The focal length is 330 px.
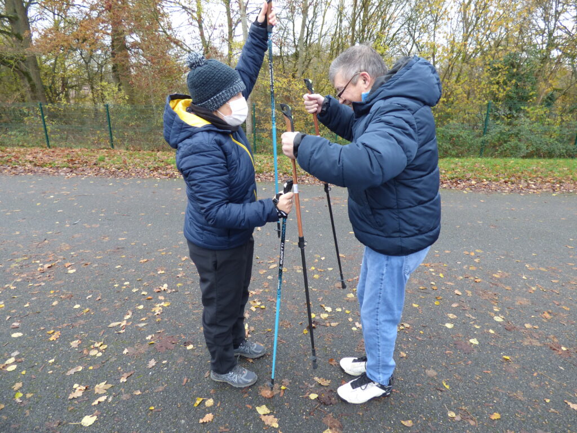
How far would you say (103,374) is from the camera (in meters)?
2.64

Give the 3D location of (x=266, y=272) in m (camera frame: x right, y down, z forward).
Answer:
(-0.28, 0.72, 4.20)

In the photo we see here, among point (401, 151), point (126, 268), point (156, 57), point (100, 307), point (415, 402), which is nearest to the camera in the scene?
point (401, 151)

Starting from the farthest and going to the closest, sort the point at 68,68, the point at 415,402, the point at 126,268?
the point at 68,68 → the point at 126,268 → the point at 415,402

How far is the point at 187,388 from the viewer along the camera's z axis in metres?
2.51

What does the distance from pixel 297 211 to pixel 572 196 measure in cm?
854

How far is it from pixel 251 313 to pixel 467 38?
15074mm

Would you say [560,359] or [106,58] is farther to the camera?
[106,58]

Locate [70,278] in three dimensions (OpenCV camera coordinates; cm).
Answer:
(-267, 75, 402)

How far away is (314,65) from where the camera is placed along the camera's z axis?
631 inches

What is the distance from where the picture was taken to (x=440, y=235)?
18.0ft

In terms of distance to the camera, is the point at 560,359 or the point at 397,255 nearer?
the point at 397,255

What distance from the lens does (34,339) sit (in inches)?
118

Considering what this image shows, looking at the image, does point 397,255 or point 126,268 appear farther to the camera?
point 126,268

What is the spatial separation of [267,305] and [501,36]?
16289 mm

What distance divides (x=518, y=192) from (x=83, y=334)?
9.11 metres

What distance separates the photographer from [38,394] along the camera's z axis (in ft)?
7.98

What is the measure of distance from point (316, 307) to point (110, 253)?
3072 mm

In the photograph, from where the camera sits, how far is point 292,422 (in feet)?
7.35

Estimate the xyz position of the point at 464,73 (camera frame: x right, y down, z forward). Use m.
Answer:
(7.50, -6.10, 14.06)

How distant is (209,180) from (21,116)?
15.9m

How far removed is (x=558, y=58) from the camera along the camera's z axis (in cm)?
1419

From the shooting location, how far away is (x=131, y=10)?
533 inches
